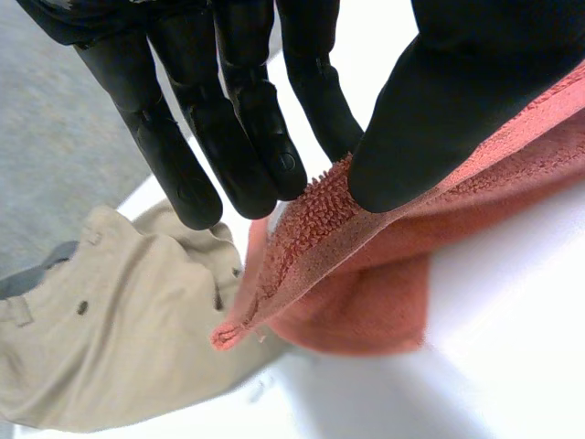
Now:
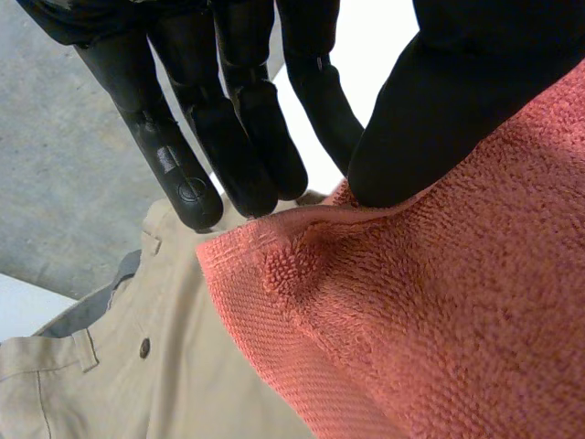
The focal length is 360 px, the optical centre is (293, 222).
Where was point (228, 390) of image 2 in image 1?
[148, 326]
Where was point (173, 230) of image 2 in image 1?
[116, 229]
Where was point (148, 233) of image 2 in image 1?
[89, 229]
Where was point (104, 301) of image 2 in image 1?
[33, 278]
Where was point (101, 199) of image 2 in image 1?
[33, 193]
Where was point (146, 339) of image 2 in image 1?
[84, 302]
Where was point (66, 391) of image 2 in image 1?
[2, 339]
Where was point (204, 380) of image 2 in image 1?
[131, 322]
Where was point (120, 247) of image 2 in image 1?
[41, 237]
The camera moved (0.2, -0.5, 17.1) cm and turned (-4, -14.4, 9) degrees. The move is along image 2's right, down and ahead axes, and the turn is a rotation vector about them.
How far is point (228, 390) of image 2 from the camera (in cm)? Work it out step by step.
In image 1: (148, 326)
Lens distortion: small
Without the rotation = (148, 326) rotated by (4, 14.4, -9) degrees = (261, 307)
Disparity in y = 307 − 390 = -83 px
Pixels from centre = 307 − 222 = 85 px
Depth = (focal length × move down − pixels from centre × move ahead) / disparity = (360 × (-0.5) − 85 × 17.1) / (-83) = (-180 − 1453.5) / (-83) = -1633.5 / (-83) = 19.7 cm
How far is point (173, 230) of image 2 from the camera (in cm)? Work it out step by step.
In image 1: (116, 229)
Lens distortion: small
Without the rotation = (116, 229) rotated by (4, 14.4, -9) degrees = (219, 223)
Disparity in x = 219 − 173 = 46 px
Pixels from centre = 219 − 293 = -74 px
Depth = (focal length × move right − pixels from centre × move ahead) / disparity = (360 × 0.2 − (-74) × 17.1) / 46 = (72 − (-1265.4)) / 46 = 1337.4 / 46 = 29.1 cm
